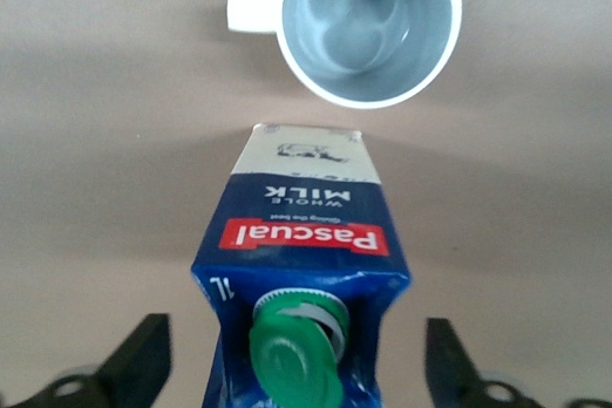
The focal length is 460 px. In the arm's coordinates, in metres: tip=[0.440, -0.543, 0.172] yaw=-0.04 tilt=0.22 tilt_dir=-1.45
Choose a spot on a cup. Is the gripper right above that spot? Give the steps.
Cup: at (368, 11)
Spot straight below the gripper: (298, 344)
Error right in the image: about 0.046 m
Error up in the image: about 0.119 m
Image right, in the arm's axes = (cos(yaw), sin(yaw)) = (cos(-0.04), sin(-0.04)) = (0.999, -0.040)
Image up, in the arm's axes = (-sin(yaw), cos(yaw)) = (0.040, 0.999)
Move = error right * image right + error up * image up = 0.046 * (0.999, -0.040) + 0.119 * (0.040, 0.999) = (0.051, 0.117) m
New position = tip + move = (0.440, -0.543) + (0.051, 0.117) = (0.491, -0.426) m
Length of the move = sqrt(0.051^2 + 0.117^2) = 0.128 m
Lined up (within 0.02 m)? 0.128 >= 0.02, so no
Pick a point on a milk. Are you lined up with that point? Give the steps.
Milk: at (300, 262)
Spot straight below the gripper: (298, 344)
Error right in the image: about 0.002 m
Error up in the image: about 0.038 m
Image right, in the arm's axes = (cos(yaw), sin(yaw)) = (cos(-0.04), sin(-0.04)) = (0.999, -0.040)
Image up, in the arm's axes = (-sin(yaw), cos(yaw)) = (0.040, 0.999)
Move = error right * image right + error up * image up = 0.002 * (0.999, -0.040) + 0.038 * (0.040, 0.999) = (0.004, 0.038) m
New position = tip + move = (0.440, -0.543) + (0.004, 0.038) = (0.444, -0.505) m
Length of the move = sqrt(0.004^2 + 0.038^2) = 0.038 m
Lined up (within 0.02 m)? 0.038 >= 0.02, so no
